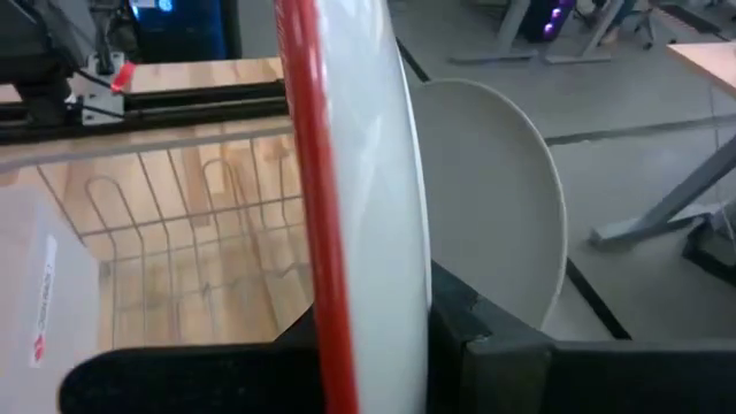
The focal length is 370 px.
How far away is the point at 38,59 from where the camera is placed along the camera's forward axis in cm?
44.2

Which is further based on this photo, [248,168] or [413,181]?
[248,168]

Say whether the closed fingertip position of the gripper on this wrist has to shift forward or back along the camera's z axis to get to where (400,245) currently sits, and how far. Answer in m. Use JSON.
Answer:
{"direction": "back", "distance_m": 0.048}

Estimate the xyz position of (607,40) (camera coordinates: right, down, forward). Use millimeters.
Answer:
(1959, -1325, 2991)

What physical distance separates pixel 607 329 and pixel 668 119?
74.79 inches

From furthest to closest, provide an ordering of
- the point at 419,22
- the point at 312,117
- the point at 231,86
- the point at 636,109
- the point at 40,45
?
the point at 419,22
the point at 636,109
the point at 231,86
the point at 40,45
the point at 312,117

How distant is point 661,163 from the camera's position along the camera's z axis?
211.4 centimetres

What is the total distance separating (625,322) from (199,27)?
7.295 ft

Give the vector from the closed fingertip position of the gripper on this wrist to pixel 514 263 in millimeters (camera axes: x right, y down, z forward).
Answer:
(94, 23, 153)

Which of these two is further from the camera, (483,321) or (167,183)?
(167,183)

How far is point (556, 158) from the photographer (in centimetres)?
201.4

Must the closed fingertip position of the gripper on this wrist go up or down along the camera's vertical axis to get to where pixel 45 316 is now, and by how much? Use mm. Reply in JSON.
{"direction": "down", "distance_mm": 57}

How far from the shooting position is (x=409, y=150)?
0.069m

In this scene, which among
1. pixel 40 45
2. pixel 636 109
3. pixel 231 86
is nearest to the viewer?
pixel 40 45

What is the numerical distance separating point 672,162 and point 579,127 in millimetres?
540

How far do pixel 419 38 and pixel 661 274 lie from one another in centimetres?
213.8

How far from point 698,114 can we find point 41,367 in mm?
3526

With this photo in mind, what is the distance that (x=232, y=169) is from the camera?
53.4 cm

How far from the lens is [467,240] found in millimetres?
295

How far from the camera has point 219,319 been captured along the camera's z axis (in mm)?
391

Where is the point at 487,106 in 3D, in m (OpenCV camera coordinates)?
(0.095, -0.077, 0.292)

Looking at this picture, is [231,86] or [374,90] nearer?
[374,90]

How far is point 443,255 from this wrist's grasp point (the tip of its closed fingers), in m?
0.205

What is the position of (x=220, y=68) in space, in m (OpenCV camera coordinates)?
(-0.268, -0.251, 0.685)

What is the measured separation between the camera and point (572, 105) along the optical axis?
7.966 ft

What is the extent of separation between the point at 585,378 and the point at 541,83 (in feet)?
9.579

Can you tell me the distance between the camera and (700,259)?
1596 millimetres
